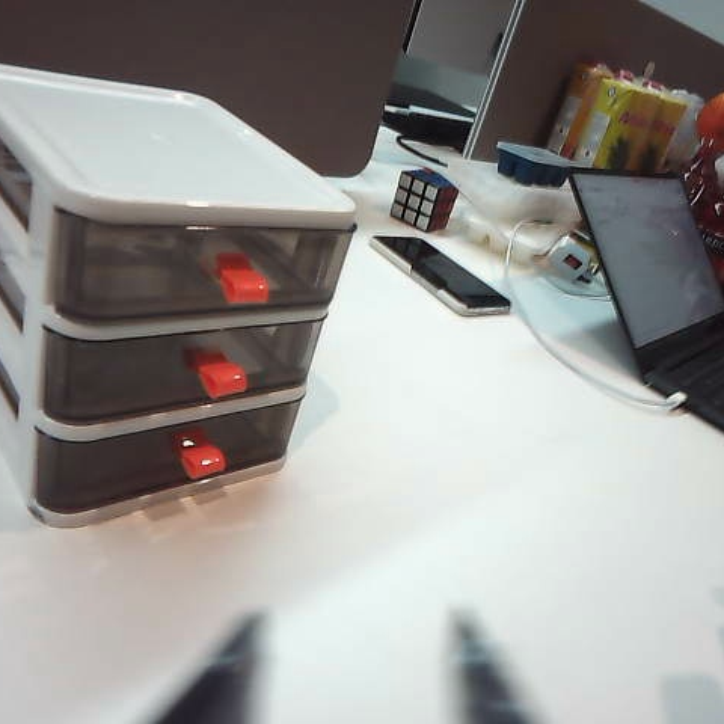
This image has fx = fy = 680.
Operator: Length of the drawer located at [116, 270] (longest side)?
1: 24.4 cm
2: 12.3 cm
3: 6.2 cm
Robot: 2: 12.3 cm
